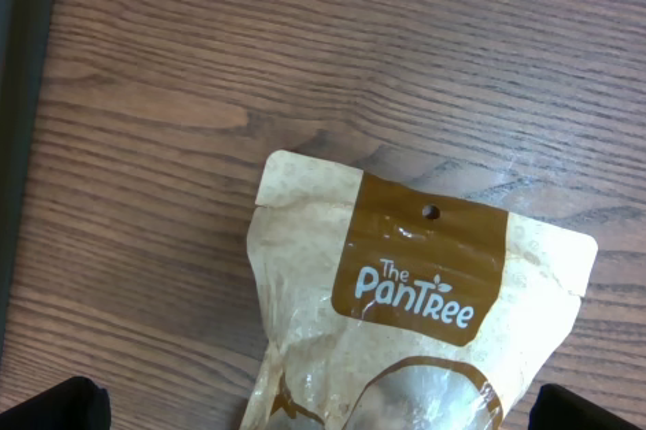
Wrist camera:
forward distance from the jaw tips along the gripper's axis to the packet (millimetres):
87
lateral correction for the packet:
right
